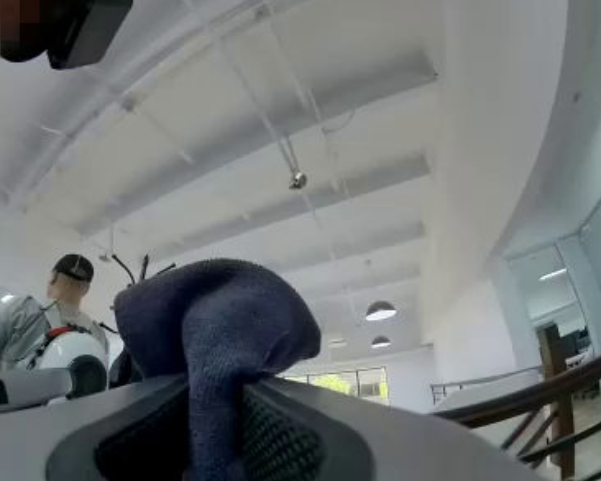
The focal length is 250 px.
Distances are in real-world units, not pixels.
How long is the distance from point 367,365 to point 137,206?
23.549 ft

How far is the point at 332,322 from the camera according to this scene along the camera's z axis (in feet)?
25.193

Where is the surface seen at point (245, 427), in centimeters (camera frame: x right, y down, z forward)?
(-1.8, 8.0, 9.0)

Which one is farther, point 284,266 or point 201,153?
point 284,266

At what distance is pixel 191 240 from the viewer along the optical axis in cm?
448.5

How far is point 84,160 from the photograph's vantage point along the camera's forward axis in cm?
250.1

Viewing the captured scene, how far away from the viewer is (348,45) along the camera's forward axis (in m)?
2.427

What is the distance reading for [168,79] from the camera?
2079mm

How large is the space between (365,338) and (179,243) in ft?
19.410

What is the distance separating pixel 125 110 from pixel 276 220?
113.02 inches

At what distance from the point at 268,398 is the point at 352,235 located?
513.2 centimetres

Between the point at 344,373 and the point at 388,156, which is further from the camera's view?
the point at 344,373

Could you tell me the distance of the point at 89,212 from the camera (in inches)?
129.55

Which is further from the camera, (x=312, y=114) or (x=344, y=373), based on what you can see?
(x=344, y=373)

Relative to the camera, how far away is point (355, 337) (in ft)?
24.428

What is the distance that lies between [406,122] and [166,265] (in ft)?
16.262

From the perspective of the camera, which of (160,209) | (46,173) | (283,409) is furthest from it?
(160,209)

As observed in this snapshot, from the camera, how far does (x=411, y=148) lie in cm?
377.5

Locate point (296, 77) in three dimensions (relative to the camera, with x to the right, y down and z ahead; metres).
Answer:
(0.051, -1.798, 2.585)

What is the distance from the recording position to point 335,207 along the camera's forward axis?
4.399 metres

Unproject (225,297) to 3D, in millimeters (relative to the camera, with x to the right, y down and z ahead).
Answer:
(-31, 25, 102)

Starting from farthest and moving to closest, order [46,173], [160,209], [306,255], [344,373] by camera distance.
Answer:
1. [344,373]
2. [306,255]
3. [160,209]
4. [46,173]

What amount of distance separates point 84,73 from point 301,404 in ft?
10.488
